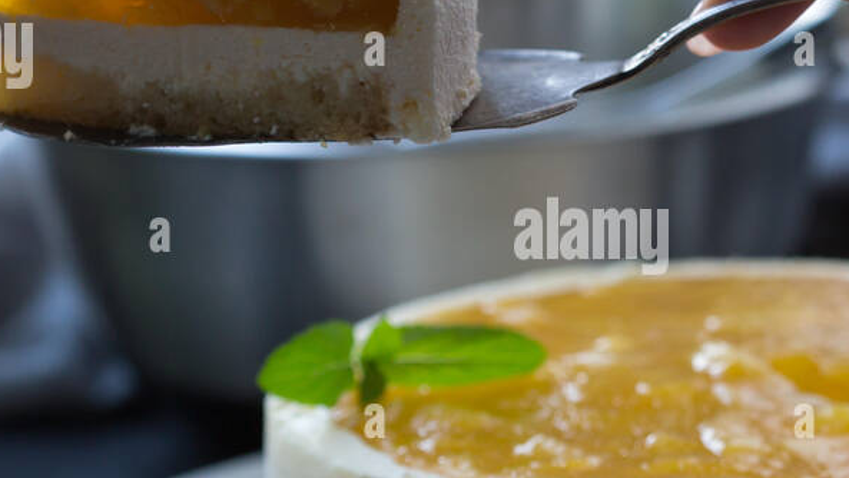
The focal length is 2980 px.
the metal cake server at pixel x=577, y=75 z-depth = 50.0 cm
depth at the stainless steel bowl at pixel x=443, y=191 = 65.2 cm
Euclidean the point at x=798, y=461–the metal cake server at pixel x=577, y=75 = 8.4 cm
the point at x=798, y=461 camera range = 53.2 cm
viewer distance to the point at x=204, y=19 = 48.6 cm
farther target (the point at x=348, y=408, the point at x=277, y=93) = the point at x=348, y=408
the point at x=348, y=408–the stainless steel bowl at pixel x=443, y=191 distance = 10.0 cm
